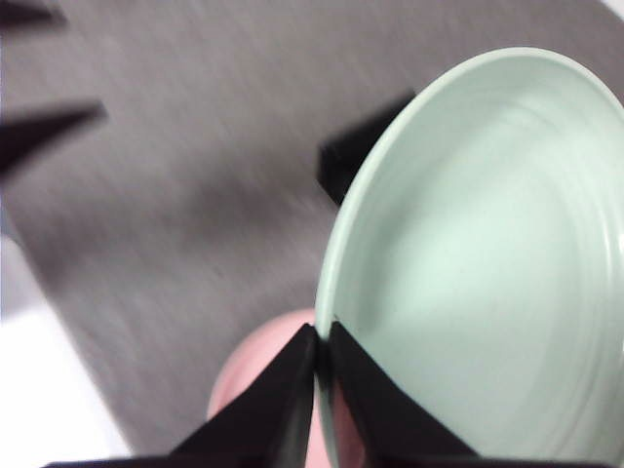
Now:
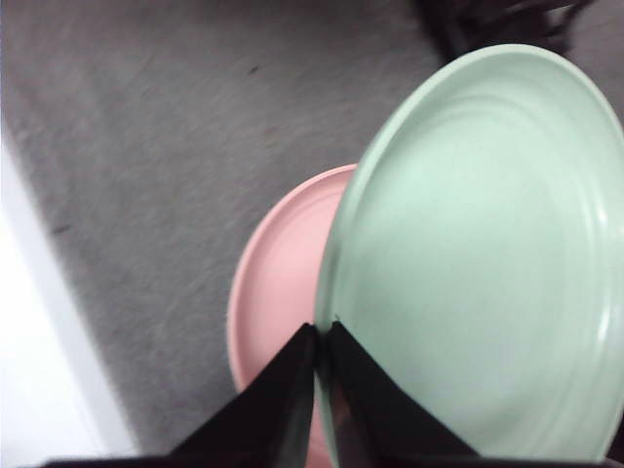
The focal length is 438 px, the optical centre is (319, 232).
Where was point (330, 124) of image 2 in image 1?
[276, 293]
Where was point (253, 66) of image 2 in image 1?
[218, 273]
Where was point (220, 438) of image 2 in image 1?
on the gripper
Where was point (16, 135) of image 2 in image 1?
[91, 362]
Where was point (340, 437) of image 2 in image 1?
on the gripper
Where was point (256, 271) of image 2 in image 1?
hidden
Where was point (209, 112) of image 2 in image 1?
[196, 312]
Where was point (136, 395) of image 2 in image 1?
out of view
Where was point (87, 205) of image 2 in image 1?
[134, 394]
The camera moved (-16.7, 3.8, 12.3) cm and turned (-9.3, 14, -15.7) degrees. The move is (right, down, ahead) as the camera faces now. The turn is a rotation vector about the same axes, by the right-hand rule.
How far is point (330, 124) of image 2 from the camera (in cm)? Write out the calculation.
Match in image 1: (276, 293)
Lens distortion: small
With the camera's turn undone = (276, 293) rotated by (9.3, -14, 15.7) degrees = (159, 194)
Shift in x = 159 - 330 = -171 px
Pixels from centre = 159 - 319 = -160 px
Depth = (focal length · move right - pixels from centre · move ahead) / shift = (438 · (-16.7) - (-160) · 12.3) / (-171) = (-7314.6 - (-1968)) / (-171) = -5346.6 / (-171) = 31.3 cm
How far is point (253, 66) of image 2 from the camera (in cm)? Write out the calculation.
Match in image 1: (218, 273)
Lens distortion: small
With the camera's turn undone = (218, 273) rotated by (9.3, -14, 15.7) degrees = (98, 155)
Shift in x = 98 - 253 = -155 px
Pixels from centre = 98 - 319 = -221 px
Depth = (focal length · move right - pixels from centre · move ahead) / shift = (438 · (-16.7) - (-221) · 12.3) / (-155) = (-7314.6 - (-2718.3)) / (-155) = -4596.3 / (-155) = 29.7 cm
